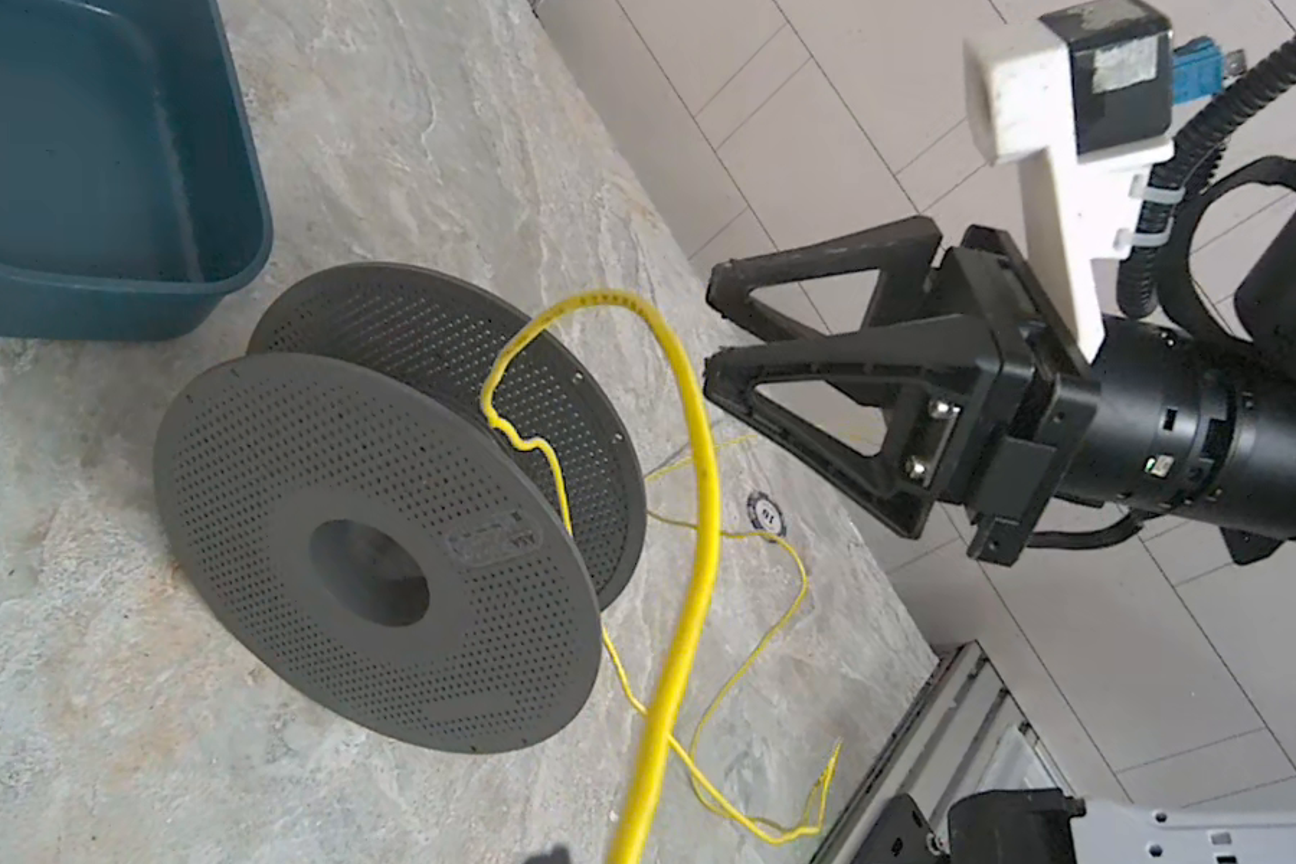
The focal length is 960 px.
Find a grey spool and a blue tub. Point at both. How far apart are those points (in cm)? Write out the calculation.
Grey spool: at (372, 549), depth ≈ 39.4 cm
Blue tub: at (75, 170), depth ≈ 51.7 cm
Difference in the image plane ≈ 24.7 cm
Depth difference = 51.7 - 39.4 = 12.3 cm
Straight-line distance = √(difference in the image plane² + depth difference²) = √(24.7² + 12.3²) = 27.6 cm
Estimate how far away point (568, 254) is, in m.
0.763
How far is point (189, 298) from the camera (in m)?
0.464
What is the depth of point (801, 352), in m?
0.293
